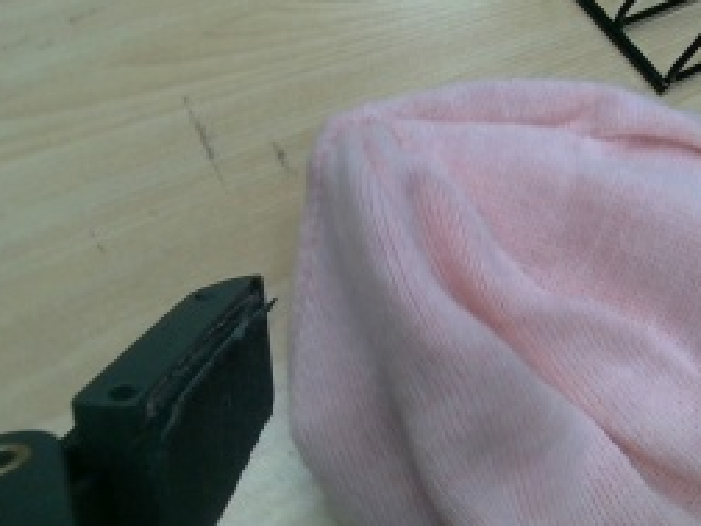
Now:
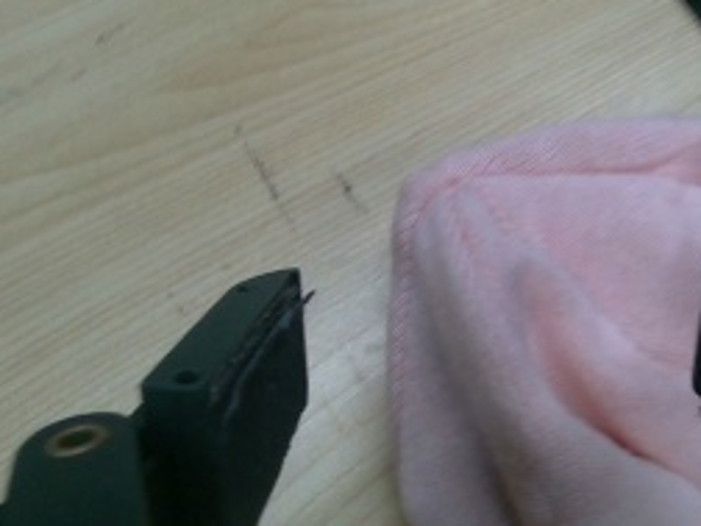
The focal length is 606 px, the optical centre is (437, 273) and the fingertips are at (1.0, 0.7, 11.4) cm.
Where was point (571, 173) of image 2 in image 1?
[480, 122]
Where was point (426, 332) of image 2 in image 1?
[332, 255]
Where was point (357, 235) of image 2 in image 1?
[285, 193]
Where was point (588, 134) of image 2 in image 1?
[495, 88]
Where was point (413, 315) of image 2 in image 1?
[320, 241]
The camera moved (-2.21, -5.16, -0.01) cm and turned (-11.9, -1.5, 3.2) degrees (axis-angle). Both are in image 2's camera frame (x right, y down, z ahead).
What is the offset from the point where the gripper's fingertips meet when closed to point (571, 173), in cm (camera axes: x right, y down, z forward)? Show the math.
Same point in image 1: (480, 122)
Lens distortion: small
With the camera's turn undone = (480, 122) rotated by (11.9, 1.5, -3.2) degrees = (487, -24)
Parallax in y = -24 − 173 = -197 px
Pixels from centre = -24 − 273 = -297 px
Depth = (focal length × move down − pixels from centre × move ahead) ÷ parallax = (606 × (-5.16) − (-297) × (-0.01)) ÷ (-197) = (-3126.96 − 2.97) ÷ (-197) = -3129.93 ÷ (-197) = 15.9 cm
Right of the camera = (x − centre x) × depth ÷ focal length = (571 − 437) × 15.9 ÷ 606 = 3.5 cm
Down from the camera = (y − centre y) × depth ÷ focal length = (173 − 273) × 15.9 ÷ 606 = -2.6 cm
Offset = (right, down, depth) − fingertips = (3.5, -2.6, 15.9) − (1.0, 0.7, 11.4) = (2.5, -3.3, 4.5) cm
If I closed now, would that point be between the fingertips? no
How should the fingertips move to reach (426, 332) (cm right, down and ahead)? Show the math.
Same point in image 1: (332, 255)
Lens distortion: small
With the camera's turn undone = (332, 255) rotated by (11.9, 1.5, -3.2) degrees = (341, 132)
Parallax in y = 132 − 332 = -200 px
Pixels from centre = 132 − 273 = -141 px
Depth = (focal length × move down − pixels from centre × move ahead) ÷ parallax = (606 × (-5.16) − (-141) × (-0.01)) ÷ (-200) = (-3126.96 − 1.41) ÷ (-200) = -3128.37 ÷ (-200) = 15.6 cm
Right of the camera = (x − centre x) × depth ÷ focal length = (426 − 437) × 15.6 ÷ 606 = -0.3 cm
Down from the camera = (y − centre y) × depth ÷ focal length = (332 − 273) × 15.6 ÷ 606 = 1.5 cm
Offset = (right, down, depth) − fingertips = (-0.3, 1.5, 15.6) − (1.0, 0.7, 11.4) = (-1.3, 0.8, 4.2) cm
If I closed now, would that point be between the fingertips? no
